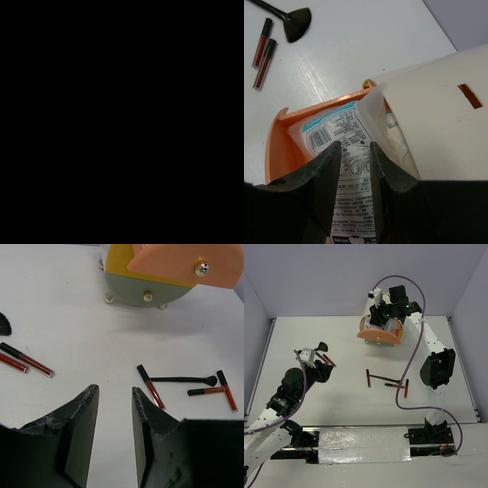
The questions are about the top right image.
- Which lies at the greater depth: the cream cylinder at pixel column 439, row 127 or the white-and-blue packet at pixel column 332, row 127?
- The white-and-blue packet
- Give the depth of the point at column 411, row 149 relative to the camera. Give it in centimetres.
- Approximately 12.7 cm
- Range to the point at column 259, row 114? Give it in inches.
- Approximately 14.8 in
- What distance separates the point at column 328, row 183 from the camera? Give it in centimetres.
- Approximately 9.7 cm
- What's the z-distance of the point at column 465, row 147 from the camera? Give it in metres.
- Approximately 0.127 m
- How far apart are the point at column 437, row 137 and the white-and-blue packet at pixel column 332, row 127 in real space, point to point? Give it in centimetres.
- Approximately 7.9 cm
